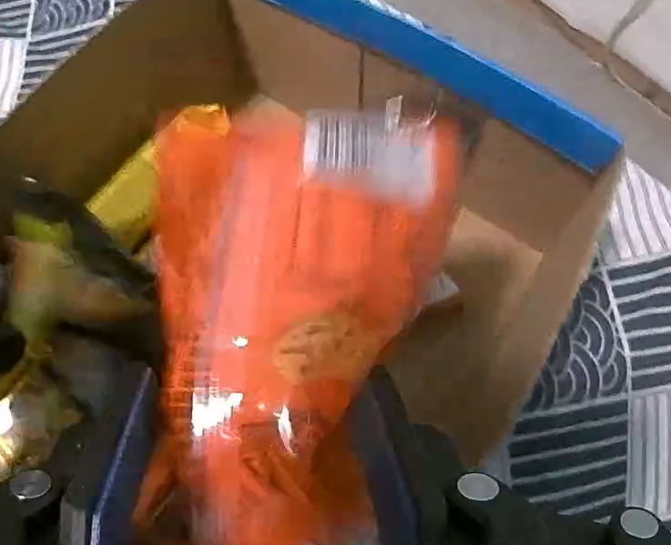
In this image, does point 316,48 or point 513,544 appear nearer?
point 513,544

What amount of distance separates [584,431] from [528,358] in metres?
0.107

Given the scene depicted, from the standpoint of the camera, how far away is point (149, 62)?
0.855ft

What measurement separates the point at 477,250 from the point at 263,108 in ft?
0.510

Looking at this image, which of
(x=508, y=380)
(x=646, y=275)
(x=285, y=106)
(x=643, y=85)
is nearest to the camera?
(x=508, y=380)

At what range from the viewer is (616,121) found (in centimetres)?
75.6

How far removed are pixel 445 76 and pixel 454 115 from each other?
2.2 centimetres

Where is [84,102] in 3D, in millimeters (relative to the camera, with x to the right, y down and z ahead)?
(-117, -80, 238)

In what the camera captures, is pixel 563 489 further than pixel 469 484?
Yes

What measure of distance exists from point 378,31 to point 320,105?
0.085m

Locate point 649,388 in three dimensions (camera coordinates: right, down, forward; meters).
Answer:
(0.169, 0.063, 0.263)

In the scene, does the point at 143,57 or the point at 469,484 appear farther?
the point at 143,57

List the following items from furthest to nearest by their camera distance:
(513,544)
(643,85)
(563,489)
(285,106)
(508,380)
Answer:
(643,85) > (285,106) > (563,489) > (508,380) > (513,544)

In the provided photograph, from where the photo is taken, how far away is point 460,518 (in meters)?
0.075

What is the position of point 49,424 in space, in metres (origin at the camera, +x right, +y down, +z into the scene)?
(-0.131, 0.073, 0.232)

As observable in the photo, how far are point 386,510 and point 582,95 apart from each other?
83.6 cm

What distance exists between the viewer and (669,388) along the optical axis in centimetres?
26.4

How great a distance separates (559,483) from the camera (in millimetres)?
248

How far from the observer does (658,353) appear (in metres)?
0.267

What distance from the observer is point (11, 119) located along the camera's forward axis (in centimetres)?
20.5

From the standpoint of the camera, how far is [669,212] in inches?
11.49

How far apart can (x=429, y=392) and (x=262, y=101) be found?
0.657ft

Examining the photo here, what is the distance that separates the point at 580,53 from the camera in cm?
78.8
